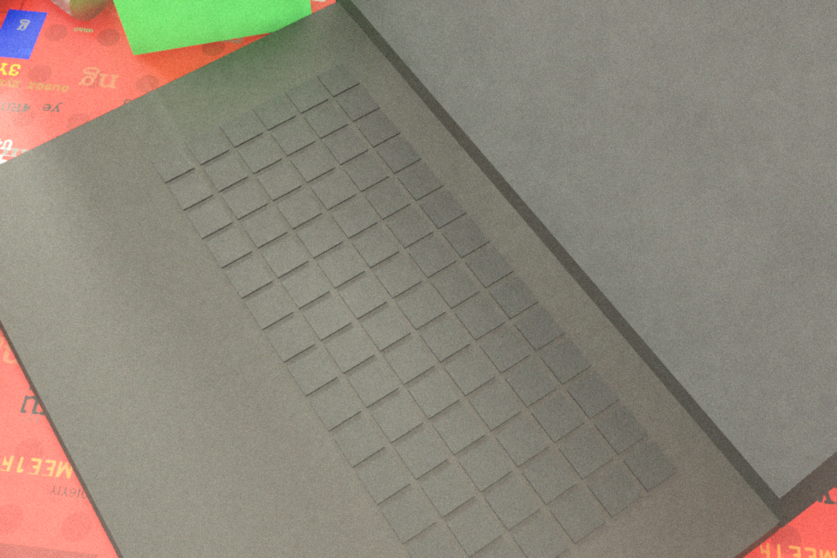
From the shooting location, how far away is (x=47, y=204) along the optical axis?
472 millimetres

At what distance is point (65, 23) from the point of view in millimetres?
543

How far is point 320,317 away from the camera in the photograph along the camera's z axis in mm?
441

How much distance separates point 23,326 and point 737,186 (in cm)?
30.8

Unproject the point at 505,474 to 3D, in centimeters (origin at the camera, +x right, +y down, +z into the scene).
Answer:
(3.6, 8.1, 40.7)

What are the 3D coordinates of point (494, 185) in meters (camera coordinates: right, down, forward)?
(0.037, -0.045, 0.477)

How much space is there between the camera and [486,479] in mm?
406

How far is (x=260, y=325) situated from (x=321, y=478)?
0.076m

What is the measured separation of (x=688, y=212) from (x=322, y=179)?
7.11 inches

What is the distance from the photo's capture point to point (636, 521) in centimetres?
39.8

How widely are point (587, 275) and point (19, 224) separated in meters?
0.267

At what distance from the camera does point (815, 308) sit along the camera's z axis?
0.350 m

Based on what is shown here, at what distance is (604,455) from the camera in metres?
0.411

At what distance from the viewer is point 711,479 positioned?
40.7 centimetres

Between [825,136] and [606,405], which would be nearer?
[825,136]

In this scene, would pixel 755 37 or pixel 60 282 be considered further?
pixel 60 282

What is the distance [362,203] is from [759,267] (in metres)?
0.189

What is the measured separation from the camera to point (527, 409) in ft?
1.383

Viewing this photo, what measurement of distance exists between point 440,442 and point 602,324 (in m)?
0.091

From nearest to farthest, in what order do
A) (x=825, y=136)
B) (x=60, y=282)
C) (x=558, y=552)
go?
(x=825, y=136) → (x=558, y=552) → (x=60, y=282)

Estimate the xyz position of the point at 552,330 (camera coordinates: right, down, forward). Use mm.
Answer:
(59, 23, 438)

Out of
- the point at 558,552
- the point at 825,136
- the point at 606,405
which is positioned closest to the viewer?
the point at 825,136
